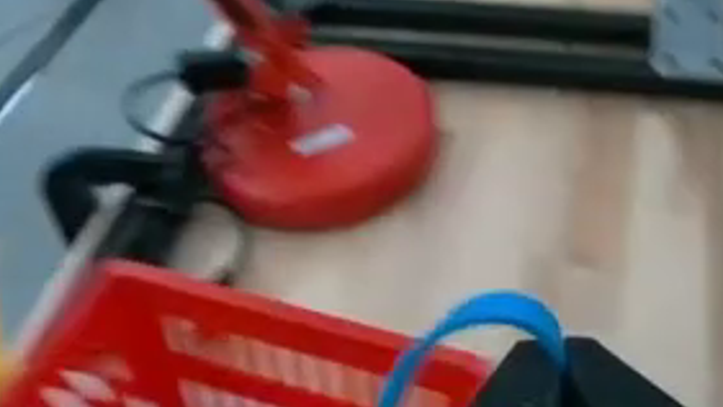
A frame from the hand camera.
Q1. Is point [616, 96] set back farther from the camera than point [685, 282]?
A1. yes

